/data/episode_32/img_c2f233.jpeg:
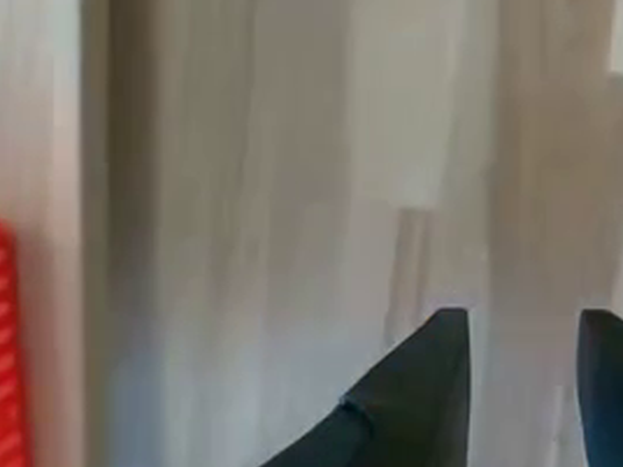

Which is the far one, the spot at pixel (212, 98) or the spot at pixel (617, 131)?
spot at pixel (212, 98)
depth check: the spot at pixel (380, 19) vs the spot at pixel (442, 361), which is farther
spot at pixel (380, 19)
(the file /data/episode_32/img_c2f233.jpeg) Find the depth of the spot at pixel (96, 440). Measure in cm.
23.6
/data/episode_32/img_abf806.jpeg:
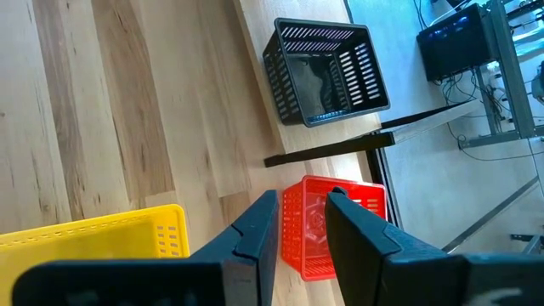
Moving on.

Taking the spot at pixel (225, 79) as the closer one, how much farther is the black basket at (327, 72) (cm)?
5.3
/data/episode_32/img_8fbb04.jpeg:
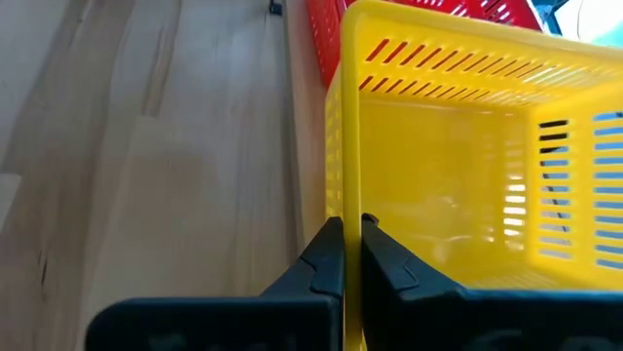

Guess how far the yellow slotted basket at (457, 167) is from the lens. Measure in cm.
19.3
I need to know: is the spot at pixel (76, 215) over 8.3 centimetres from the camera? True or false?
true
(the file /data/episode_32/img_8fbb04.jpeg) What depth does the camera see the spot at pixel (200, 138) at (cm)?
20.2
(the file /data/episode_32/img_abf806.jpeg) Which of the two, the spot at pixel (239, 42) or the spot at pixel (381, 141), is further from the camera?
spot at pixel (239, 42)
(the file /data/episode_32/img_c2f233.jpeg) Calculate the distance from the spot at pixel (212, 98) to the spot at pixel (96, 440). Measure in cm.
10.9
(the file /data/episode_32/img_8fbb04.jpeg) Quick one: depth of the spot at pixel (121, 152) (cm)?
18.2
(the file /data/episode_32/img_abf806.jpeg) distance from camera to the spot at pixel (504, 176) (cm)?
317.7
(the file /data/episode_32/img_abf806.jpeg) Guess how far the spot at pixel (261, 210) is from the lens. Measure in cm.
8.4
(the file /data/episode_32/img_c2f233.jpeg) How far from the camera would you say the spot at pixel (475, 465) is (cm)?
23.7
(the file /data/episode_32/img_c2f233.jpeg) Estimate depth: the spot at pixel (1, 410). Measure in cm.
22.3
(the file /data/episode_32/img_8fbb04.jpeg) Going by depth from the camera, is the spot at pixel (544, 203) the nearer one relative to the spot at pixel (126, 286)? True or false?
false
